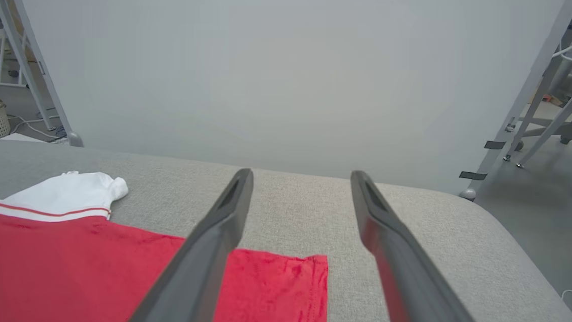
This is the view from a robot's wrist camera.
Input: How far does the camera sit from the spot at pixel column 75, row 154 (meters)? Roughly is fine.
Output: 0.46 meters
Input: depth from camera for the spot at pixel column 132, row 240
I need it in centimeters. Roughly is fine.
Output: 29 centimeters
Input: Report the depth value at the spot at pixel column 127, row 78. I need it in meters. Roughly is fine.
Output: 0.64 meters
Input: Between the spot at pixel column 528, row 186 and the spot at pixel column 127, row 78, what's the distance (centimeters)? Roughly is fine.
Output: 186 centimeters
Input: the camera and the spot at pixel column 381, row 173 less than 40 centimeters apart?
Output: no
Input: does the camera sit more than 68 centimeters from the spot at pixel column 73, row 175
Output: no
